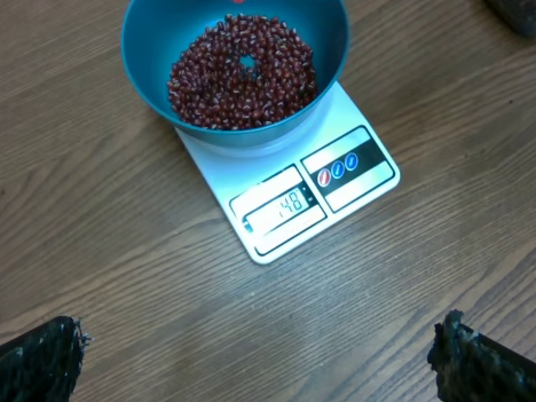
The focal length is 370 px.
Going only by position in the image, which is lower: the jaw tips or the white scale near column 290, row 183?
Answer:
The jaw tips are lower in the image.
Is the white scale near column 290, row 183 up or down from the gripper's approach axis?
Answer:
Move down.
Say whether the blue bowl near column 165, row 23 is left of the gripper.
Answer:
Yes
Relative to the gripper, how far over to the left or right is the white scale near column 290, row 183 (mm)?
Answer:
24 mm right, more or less.
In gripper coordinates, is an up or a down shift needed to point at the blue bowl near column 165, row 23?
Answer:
It's up in the gripper's frame.
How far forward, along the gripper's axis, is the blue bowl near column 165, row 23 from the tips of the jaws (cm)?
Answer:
The blue bowl near column 165, row 23: 27.7 cm.
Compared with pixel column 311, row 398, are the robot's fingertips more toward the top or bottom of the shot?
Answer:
The robot's fingertips are closer to the top edge than pixel column 311, row 398.
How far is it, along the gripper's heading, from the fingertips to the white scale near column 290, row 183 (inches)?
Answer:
Close to 9.1 in.
